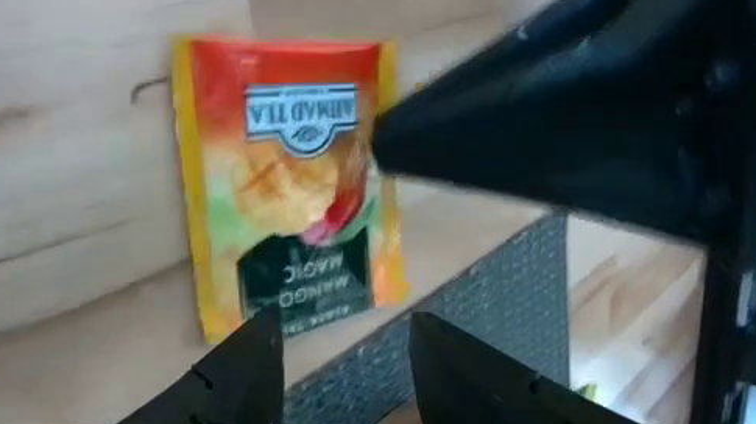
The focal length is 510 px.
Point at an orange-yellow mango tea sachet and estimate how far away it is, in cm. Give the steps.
Location: (292, 201)
Edge pixels: (282, 42), (296, 332)
Span in the image = sqrt((296 - 282)**2 + (332 - 42)**2) = 290 px
True span ~ 7.4 cm
Depth = focal length * true span / span in the image = 510 * 7.4 / 290 = 13.0 cm
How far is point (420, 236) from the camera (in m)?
0.16
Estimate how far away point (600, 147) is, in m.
0.10
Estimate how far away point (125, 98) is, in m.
0.10
